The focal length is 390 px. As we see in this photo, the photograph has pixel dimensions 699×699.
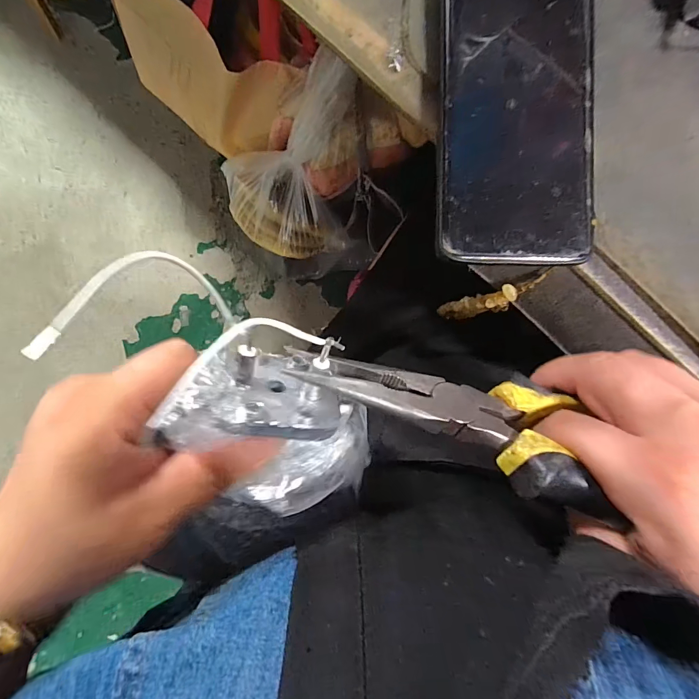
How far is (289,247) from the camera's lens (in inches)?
20.28

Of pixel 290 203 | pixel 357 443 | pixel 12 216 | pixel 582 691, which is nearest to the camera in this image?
pixel 582 691

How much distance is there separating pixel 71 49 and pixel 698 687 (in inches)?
57.21

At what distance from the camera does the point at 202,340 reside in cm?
95.1

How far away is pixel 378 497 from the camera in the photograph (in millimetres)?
229

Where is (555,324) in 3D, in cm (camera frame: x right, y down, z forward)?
(12.3, -1.6, 23.9)

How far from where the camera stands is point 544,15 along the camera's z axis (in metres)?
0.189

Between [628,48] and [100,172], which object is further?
[100,172]

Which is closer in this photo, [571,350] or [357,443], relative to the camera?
[357,443]

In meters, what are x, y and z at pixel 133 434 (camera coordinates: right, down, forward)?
(-0.079, 0.030, 0.138)

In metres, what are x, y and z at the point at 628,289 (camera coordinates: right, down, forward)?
(0.145, -0.033, 0.209)

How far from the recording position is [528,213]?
0.630 ft

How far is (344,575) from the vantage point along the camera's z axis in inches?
5.63

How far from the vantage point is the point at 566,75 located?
0.626 ft

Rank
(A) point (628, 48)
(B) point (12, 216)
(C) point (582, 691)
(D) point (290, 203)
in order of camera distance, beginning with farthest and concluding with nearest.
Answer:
(B) point (12, 216) → (D) point (290, 203) → (A) point (628, 48) → (C) point (582, 691)

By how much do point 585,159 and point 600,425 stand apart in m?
0.130

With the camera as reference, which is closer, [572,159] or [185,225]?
[572,159]

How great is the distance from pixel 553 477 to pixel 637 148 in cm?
18.9

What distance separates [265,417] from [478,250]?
0.130 metres

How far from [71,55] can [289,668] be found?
4.517 ft

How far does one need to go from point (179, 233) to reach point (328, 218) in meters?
0.632

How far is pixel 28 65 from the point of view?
3.021ft

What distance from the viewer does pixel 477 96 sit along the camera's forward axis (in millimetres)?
190
